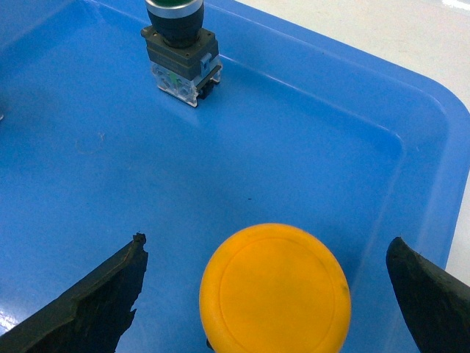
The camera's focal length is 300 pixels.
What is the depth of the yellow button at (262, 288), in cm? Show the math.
Real size ≈ 3.9 cm
Endpoints: (200, 288), (349, 288)
Size in the image = 349 - 200 = 149 px
Distance from the camera = focal length × real size / size in the image = 300 × 3.9 / 149 = 7.9 cm
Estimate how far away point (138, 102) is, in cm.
19.6
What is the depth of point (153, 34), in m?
0.165
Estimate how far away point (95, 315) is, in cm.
7.1
